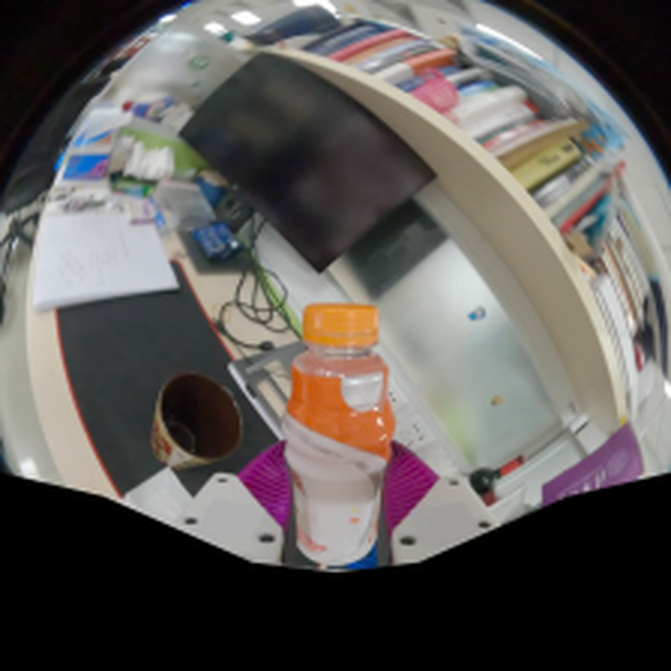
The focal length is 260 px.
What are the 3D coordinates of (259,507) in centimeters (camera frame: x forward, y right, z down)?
(7.5, -2.8, 6.2)

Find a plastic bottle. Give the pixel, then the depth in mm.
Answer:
(336, 405), 99 mm

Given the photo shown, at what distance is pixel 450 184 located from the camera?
388mm

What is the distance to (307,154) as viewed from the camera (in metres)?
0.439

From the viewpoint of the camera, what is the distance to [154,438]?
0.655 ft

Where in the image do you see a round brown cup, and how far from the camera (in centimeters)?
(199, 411), 25.6 centimeters

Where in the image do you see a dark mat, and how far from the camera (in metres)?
(136,366), 0.262 metres

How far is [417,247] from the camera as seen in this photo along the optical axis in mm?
514

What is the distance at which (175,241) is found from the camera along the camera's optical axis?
0.469 metres

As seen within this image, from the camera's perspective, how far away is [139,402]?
0.240 meters

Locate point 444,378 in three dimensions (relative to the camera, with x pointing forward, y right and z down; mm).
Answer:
(539, 238, 99)

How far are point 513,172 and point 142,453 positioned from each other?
0.578 meters

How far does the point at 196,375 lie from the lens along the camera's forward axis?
0.222 m

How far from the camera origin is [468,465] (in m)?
0.538

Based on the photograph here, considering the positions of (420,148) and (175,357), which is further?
(420,148)

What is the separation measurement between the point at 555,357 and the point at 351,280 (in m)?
0.503

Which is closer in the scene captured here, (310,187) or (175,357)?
(175,357)

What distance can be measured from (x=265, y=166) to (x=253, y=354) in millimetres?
399

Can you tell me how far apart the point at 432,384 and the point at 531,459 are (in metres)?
0.335

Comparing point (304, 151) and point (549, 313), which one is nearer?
point (549, 313)

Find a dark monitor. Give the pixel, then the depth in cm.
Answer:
(301, 151), 43.8 cm

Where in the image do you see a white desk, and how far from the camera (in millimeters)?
[450, 316], 513 millimeters
